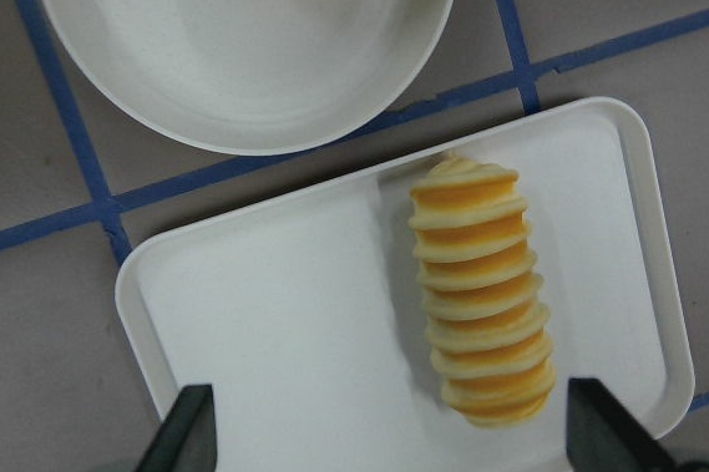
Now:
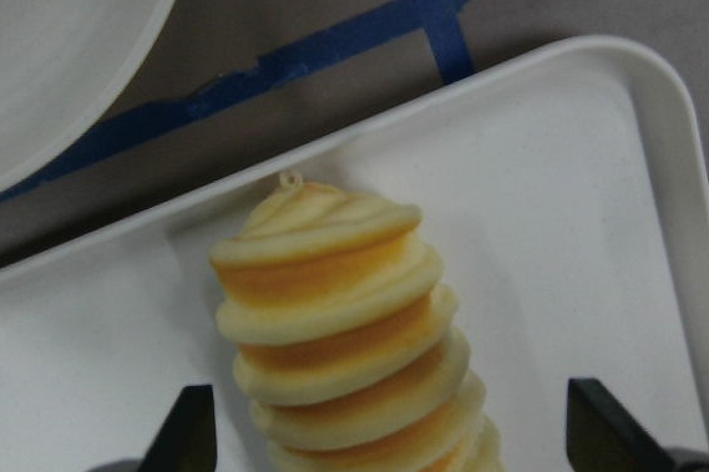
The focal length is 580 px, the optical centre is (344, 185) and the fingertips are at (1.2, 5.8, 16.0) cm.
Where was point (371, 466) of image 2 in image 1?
[491, 302]
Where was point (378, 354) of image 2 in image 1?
[500, 237]
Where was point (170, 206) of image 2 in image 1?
[388, 164]
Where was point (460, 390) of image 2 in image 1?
[532, 271]
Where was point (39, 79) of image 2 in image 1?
[337, 94]
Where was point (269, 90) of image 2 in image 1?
[440, 111]
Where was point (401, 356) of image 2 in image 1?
[510, 240]
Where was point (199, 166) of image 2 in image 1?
[400, 147]
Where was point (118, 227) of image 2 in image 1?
[362, 172]
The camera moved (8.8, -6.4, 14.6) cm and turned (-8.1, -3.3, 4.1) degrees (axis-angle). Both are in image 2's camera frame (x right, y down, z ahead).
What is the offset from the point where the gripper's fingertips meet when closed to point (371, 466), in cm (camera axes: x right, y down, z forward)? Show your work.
In image 1: (491, 302)
Lens distortion: small
Without the rotation = (491, 302) rotated by (8.1, 3.3, -4.1) degrees = (529, 208)
Shift in y = 208 - 466 = -258 px
Pixels from centre = 208 - 185 = 23 px
Depth = (focal length * move down - pixels from centre * move ahead) / shift = (580 * (-6.4) - 23 * 14.6) / (-258) = (-3712 - 335.8) / (-258) = -4047.8 / (-258) = 15.7 cm
Right of the camera = (x - centre x) * depth / focal length = (371 - 344) * 15.7 / 580 = 0.7 cm
Down from the camera = (y - centre y) * depth / focal length = (466 - 185) * 15.7 / 580 = 7.6 cm
Offset = (right, down, depth) - fingertips = (0.7, 7.6, 15.7) - (1.2, 5.8, 16.0) = (-0.5, 1.8, -0.3) cm
Between the fingers? maybe
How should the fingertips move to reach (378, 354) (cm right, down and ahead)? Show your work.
In image 1: (500, 237)
Lens distortion: small
Without the rotation = (500, 237) rotated by (8.1, 3.3, -4.1) degrees = (537, 142)
Shift in y = 142 - 354 = -212 px
Pixels from centre = 142 - 185 = -43 px
Depth = (focal length * move down - pixels from centre * move ahead) / shift = (580 * (-6.4) - (-43) * 14.6) / (-212) = (-3712 - (-627.8)) / (-212) = -3084.2 / (-212) = 14.5 cm
Right of the camera = (x - centre x) * depth / focal length = (378 - 344) * 14.5 / 580 = 0.8 cm
Down from the camera = (y - centre y) * depth / focal length = (354 - 185) * 14.5 / 580 = 4.2 cm
Offset = (right, down, depth) - fingertips = (0.8, 4.2, 14.5) - (1.2, 5.8, 16.0) = (-0.4, -1.6, -1.5) cm
Between the fingers? maybe
